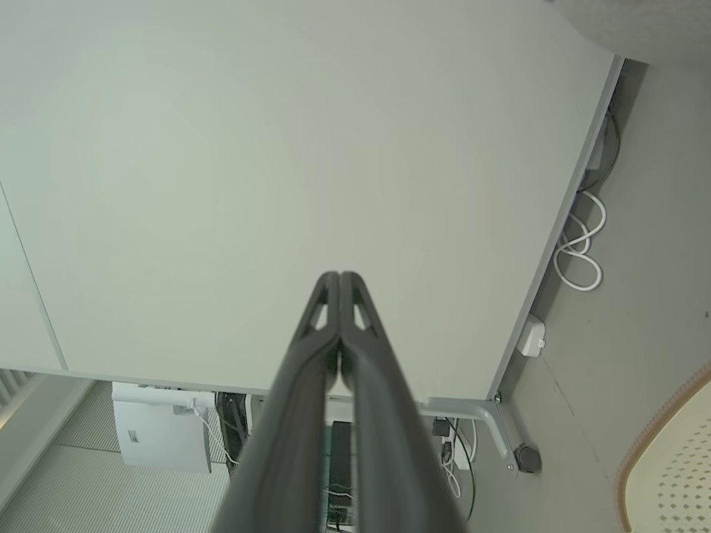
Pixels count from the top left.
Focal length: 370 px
depth reading for the spot at pixel (x=220, y=141) (millimeters)	663
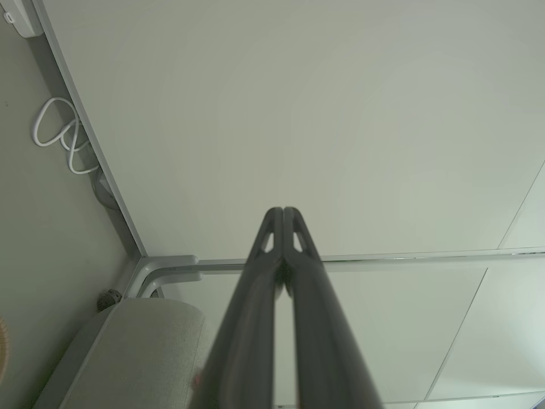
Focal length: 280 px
depth reading for the spot at pixel (x=388, y=22) (millimeters)	530
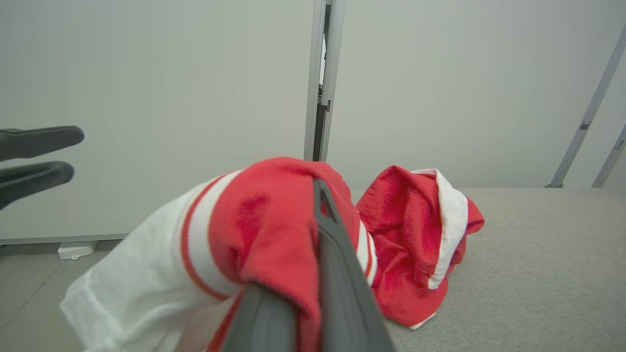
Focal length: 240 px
depth reading for the spot at pixel (x=120, y=137) (millimeters)	612
